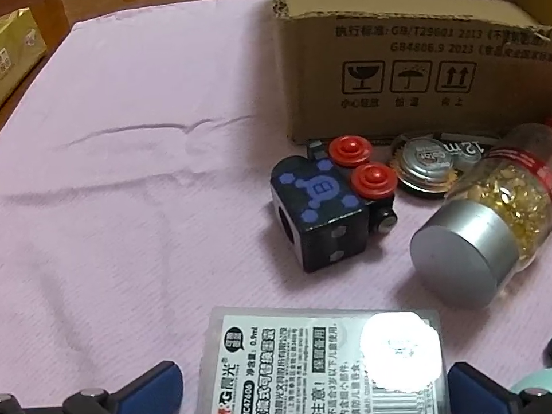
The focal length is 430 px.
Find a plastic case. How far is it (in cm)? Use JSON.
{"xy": [324, 380], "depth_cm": 13.9}
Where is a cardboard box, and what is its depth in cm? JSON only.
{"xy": [463, 69], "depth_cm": 18.8}
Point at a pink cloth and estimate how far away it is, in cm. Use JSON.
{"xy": [101, 202], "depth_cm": 20.1}
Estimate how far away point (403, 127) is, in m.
0.218
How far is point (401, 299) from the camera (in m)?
0.171
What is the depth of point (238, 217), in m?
0.194
